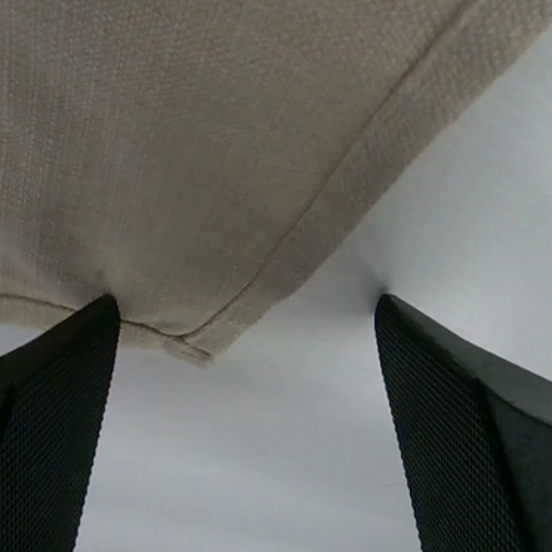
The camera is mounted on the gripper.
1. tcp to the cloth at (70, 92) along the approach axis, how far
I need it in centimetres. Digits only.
0.8
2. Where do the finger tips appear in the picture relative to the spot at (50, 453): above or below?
above
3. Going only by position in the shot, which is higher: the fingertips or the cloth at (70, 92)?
the cloth at (70, 92)
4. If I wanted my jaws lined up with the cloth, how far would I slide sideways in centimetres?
left: 3.1
